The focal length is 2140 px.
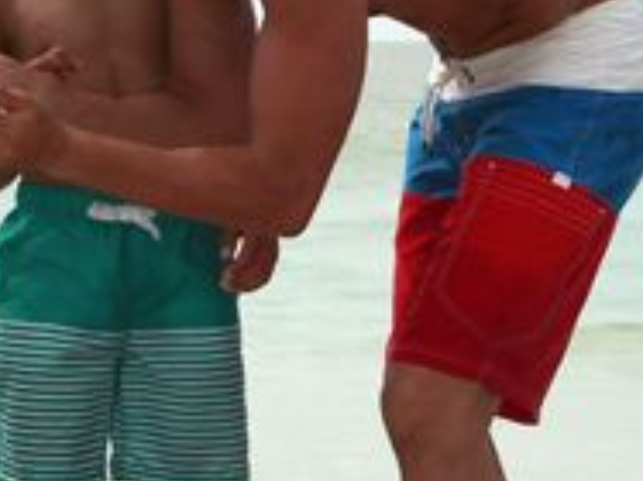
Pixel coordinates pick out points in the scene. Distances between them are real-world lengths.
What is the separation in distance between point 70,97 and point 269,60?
1.50 feet

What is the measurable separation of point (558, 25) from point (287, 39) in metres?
0.59

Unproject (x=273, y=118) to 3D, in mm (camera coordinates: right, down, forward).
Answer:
(-68, -172, 3010)

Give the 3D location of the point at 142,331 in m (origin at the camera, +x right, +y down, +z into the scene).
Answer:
(-0.29, 0.15, 3.49)

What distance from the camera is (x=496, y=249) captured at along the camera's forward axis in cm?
332

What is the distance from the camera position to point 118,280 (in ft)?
11.3

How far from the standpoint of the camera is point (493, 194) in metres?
3.34

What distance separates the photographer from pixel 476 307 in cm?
331

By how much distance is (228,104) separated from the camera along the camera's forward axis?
11.4ft

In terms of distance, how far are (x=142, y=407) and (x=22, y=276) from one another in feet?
0.94

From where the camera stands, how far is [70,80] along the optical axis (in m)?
3.39

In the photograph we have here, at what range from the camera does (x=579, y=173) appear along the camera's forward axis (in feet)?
11.0

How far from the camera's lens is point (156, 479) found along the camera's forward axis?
3480mm

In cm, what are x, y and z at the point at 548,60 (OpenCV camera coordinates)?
(36, -29, 338)

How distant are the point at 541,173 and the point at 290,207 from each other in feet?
1.54

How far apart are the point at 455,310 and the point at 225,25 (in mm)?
600

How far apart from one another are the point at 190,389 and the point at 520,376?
21.2 inches

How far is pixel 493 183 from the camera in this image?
335 cm
